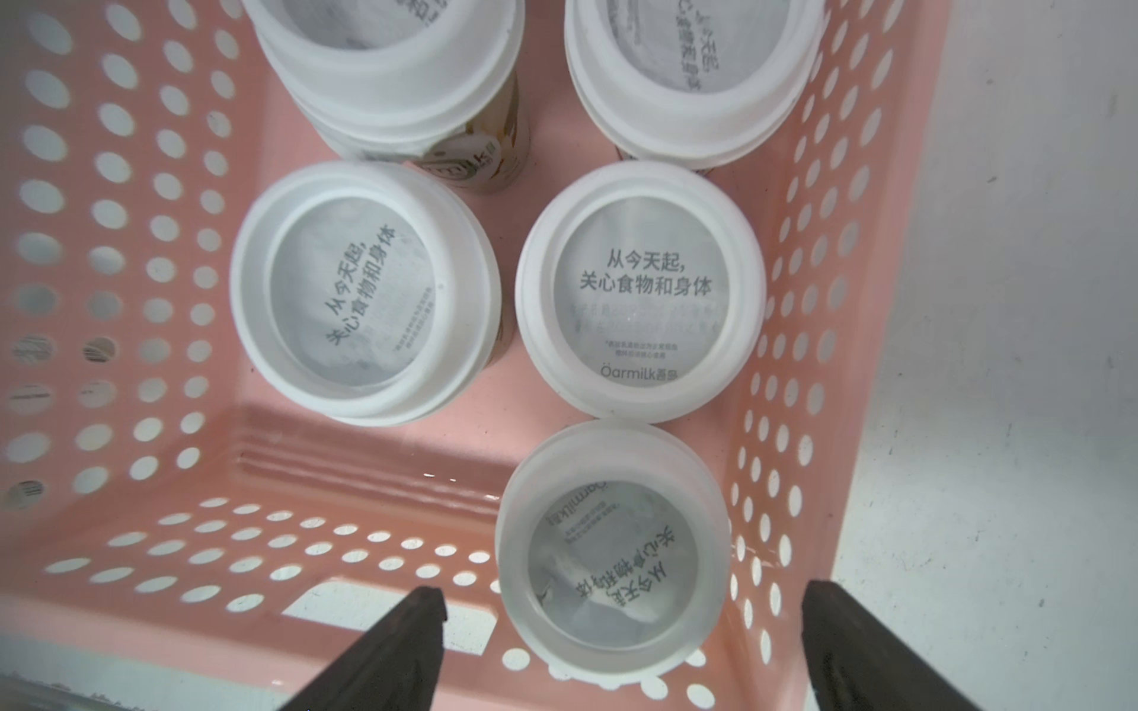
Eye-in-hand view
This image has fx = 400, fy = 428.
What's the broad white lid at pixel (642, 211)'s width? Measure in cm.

About 7.0 centimeters

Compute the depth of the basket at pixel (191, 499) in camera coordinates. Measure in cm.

About 17.2 centimeters

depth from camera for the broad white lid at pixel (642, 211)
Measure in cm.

About 11.2 centimeters

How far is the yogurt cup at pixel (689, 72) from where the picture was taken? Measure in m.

About 0.111 meters

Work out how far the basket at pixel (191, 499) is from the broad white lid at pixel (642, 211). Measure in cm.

About 21.9 centimeters

